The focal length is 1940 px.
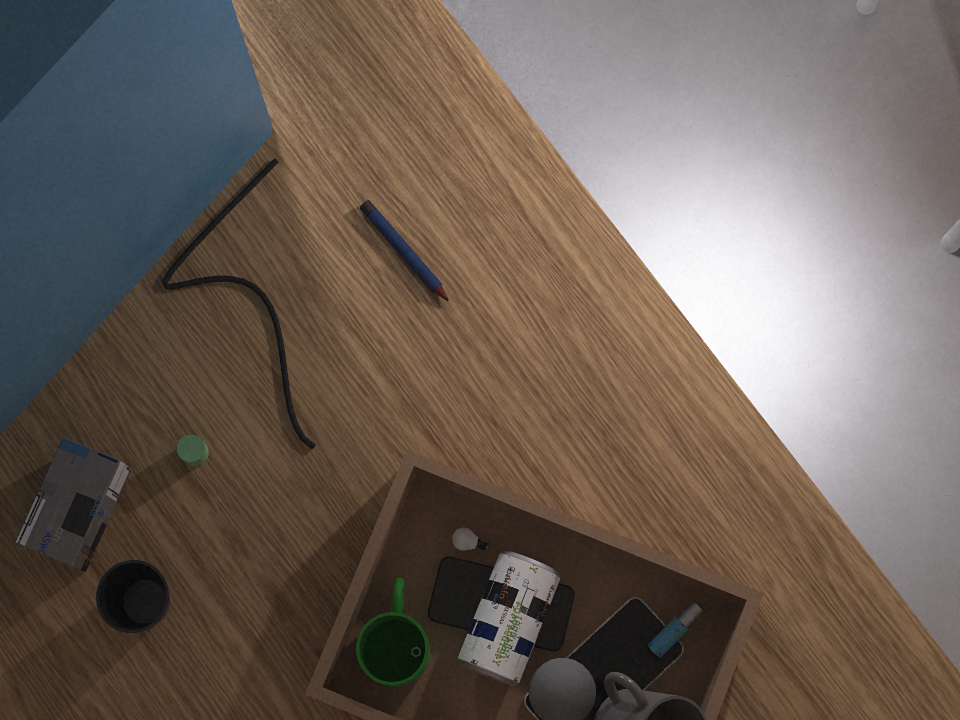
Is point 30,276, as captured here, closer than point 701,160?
Yes

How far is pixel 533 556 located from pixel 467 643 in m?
0.123

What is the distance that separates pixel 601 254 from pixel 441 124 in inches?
8.75

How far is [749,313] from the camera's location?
9.141 feet

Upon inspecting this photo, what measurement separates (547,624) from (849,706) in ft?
1.038

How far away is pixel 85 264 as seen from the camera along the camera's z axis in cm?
186.3

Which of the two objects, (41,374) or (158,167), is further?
(41,374)

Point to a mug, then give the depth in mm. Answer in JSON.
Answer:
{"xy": [393, 645], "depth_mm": 1962}

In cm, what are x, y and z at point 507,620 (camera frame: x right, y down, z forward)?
(2.7, 25.6, 190.6)

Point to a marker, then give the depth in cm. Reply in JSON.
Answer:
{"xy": [403, 249], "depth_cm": 203.4}

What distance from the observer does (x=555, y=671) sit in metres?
1.895

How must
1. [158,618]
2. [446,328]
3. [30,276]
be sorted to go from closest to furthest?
[30,276], [158,618], [446,328]

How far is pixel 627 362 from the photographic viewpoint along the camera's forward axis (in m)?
2.026

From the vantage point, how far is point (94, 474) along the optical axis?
1932mm

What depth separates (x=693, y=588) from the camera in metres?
1.978

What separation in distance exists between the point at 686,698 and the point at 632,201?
3.617ft

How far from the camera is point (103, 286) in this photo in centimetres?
195.4

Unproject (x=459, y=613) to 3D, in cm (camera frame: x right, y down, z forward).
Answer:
(-2.1, 25.7, 196.4)

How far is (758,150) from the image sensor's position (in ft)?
9.294
